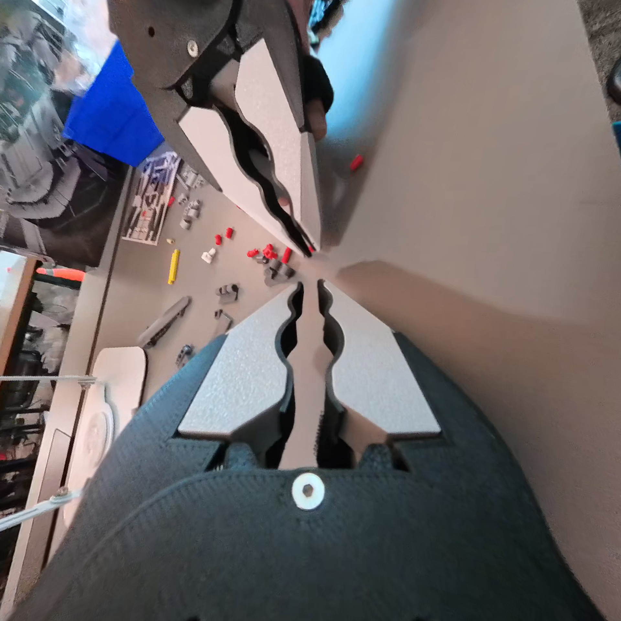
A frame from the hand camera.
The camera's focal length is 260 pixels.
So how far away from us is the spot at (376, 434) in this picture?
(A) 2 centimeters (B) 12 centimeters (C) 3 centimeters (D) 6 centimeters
D

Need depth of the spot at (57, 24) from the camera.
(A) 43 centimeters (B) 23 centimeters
A

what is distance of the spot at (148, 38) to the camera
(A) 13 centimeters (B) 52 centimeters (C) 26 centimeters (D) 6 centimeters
A

